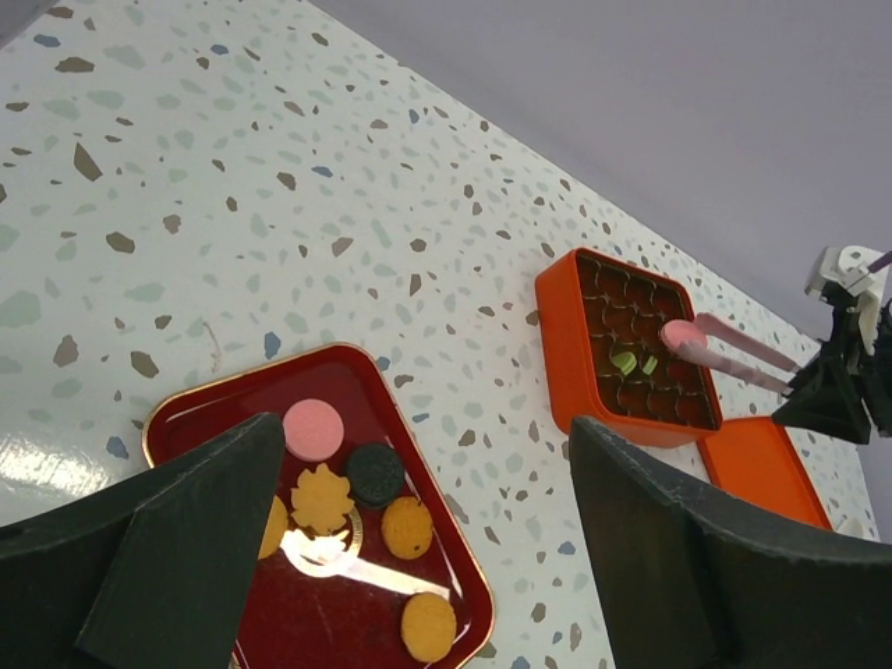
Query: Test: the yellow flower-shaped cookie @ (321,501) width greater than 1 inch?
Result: yes
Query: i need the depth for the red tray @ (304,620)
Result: 13.2 inches
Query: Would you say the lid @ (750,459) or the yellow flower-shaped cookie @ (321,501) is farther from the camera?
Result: the lid
